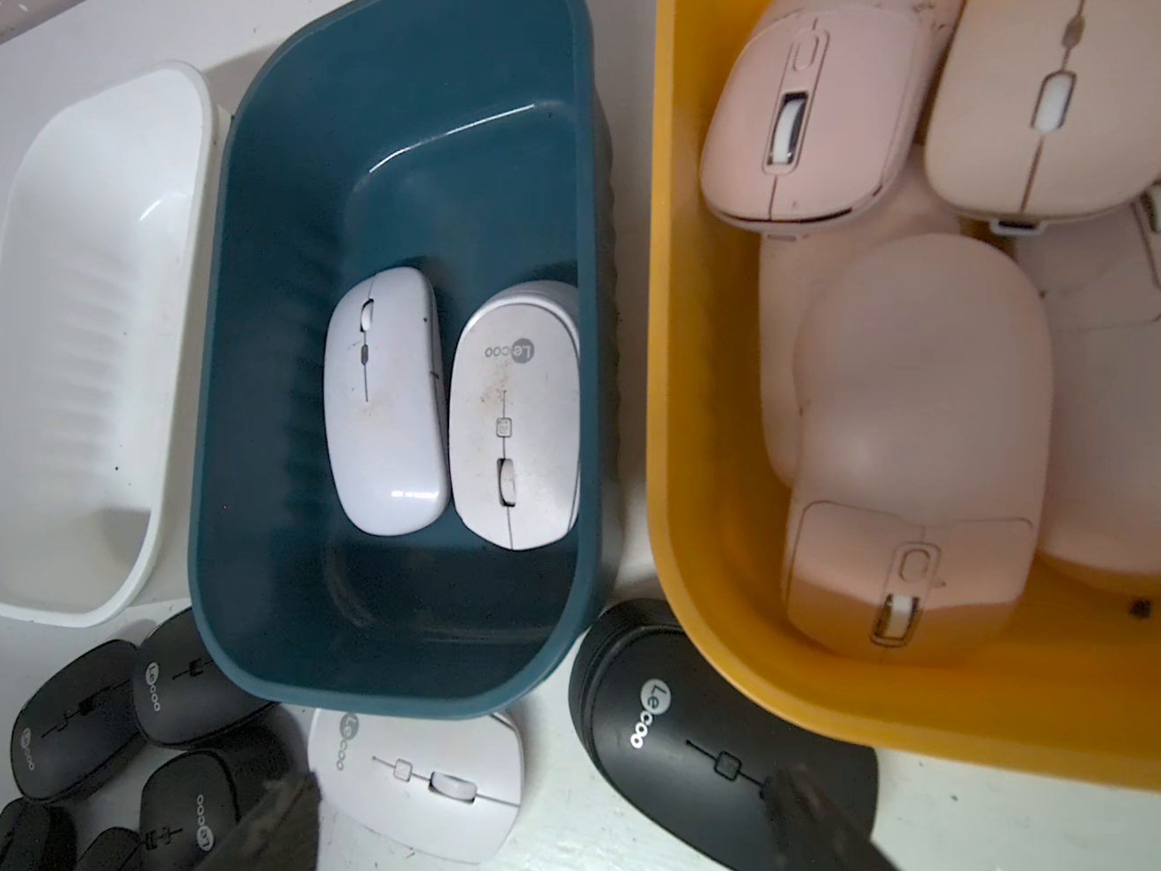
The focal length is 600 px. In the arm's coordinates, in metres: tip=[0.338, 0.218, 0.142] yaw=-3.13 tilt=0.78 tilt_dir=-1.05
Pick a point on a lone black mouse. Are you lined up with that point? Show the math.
Lone black mouse: at (678, 729)
Where the gripper would land, going straight down: (687, 702)
Error right in the image ~ -0.003 m
Error up in the image ~ -0.007 m
Image right, in the arm's axes = (cos(yaw), sin(yaw)) = (cos(-3.13), sin(-3.13)) = (-1.000, -0.012)
Image up, in the arm's axes = (-sin(yaw), cos(yaw)) = (0.012, -1.000)
Move = error right * image right + error up * image up = -0.003 * (-1.000, -0.012) + (-0.007) * (0.012, -1.000) = (0.003, 0.007) m
Target = tip + move = (0.338, 0.218) + (0.003, 0.007) = (0.341, 0.225) m
Distance to move = sqrt(0.003**2 + 0.007**2) = 0.008 m
Lined up (within 0.02 m)? 0.008 < 0.02, so yes
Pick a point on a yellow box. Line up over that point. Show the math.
Yellow box: at (713, 656)
Where the gripper would land, going straight down: (687, 702)
Error right in the image ~ 0.015 m
Error up in the image ~ 0.017 m
Image right, in the arm's axes = (cos(yaw), sin(yaw)) = (cos(-3.13), sin(-3.13)) = (-1.000, -0.012)
Image up, in the arm's axes = (-sin(yaw), cos(yaw)) = (0.012, -1.000)
Move = error right * image right + error up * image up = 0.015 * (-1.000, -0.012) + 0.017 * (0.012, -1.000) = (-0.015, -0.017) m
Target = tip + move = (0.338, 0.218) + (-0.015, -0.017) = (0.323, 0.201) m
Distance to move = sqrt((-0.015)**2 + (-0.017)**2) = 0.023 m
Already lined up (within 0.02 m)? 0.023 >= 0.02, so no
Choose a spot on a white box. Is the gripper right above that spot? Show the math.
White box: at (70, 352)
Where the gripper would land, going straight down: (687, 702)
Error right in the image ~ -0.347 m
Error up in the image ~ 0.155 m
Image right, in the arm's axes = (cos(yaw), sin(yaw)) = (cos(-3.13), sin(-3.13)) = (-1.000, -0.012)
Image up, in the arm's axes = (-sin(yaw), cos(yaw)) = (0.012, -1.000)
Move = error right * image right + error up * image up = -0.347 * (-1.000, -0.012) + 0.155 * (0.012, -1.000) = (0.349, -0.151) m
Target = tip + move = (0.338, 0.218) + (0.349, -0.151) = (0.687, 0.067) m
Distance to move = sqrt(0.349**2 + (-0.151)**2) = 0.380 m
Lined up (within 0.02 m)? 0.380 >= 0.02, so no
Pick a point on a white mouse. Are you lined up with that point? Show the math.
White mouse: at (428, 779)
Where the gripper would land, going straight down: (687, 702)
Error right in the image ~ -0.096 m
Error up in the image ~ -0.032 m
Image right, in the arm's axes = (cos(yaw), sin(yaw)) = (cos(-3.13), sin(-3.13)) = (-1.000, -0.012)
Image up, in the arm's axes = (-sin(yaw), cos(yaw)) = (0.012, -1.000)
Move = error right * image right + error up * image up = -0.096 * (-1.000, -0.012) + (-0.032) * (0.012, -1.000) = (0.096, 0.033) m
Target = tip + move = (0.338, 0.218) + (0.096, 0.033) = (0.434, 0.251) m
Distance to move = sqrt(0.096**2 + 0.033**2) = 0.102 m
Lined up (within 0.02 m)? 0.102 >= 0.02, so no
